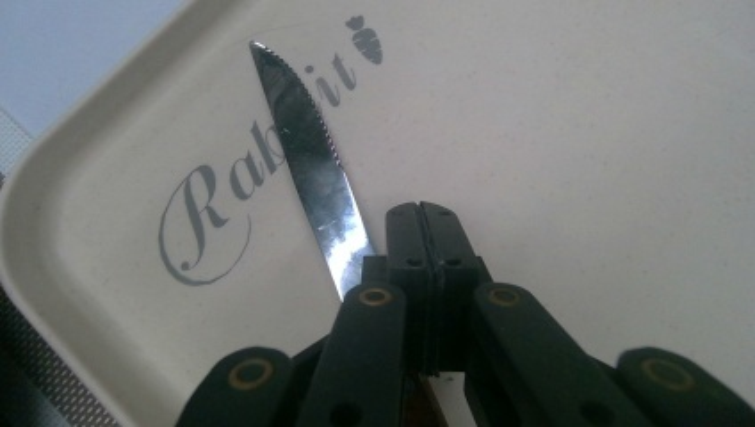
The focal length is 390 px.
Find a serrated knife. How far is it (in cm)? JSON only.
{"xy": [307, 169], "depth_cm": 12.1}
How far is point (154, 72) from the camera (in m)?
0.125
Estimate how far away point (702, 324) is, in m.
0.106
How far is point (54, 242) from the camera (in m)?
0.118
